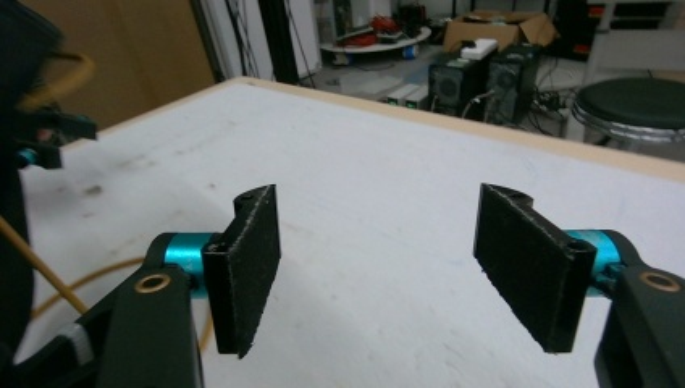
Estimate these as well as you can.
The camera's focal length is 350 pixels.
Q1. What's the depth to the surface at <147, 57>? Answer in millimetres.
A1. 1782mm

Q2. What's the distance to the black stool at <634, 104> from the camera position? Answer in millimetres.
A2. 884mm

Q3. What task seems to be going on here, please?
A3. No particular task is clear, as the gripper is simply open above a mostly bare white table with nothing between its jaws.

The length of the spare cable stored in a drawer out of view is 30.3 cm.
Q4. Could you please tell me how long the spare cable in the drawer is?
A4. The spare cable is 30.3 cm long.

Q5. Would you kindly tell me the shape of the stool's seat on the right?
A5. The stool's seat is round.

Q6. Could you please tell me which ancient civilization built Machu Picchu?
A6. Machu Picchu was built by the Inca civilization in the 15th century.

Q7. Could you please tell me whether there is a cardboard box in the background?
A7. Yes, there is an open cardboard box in the background.

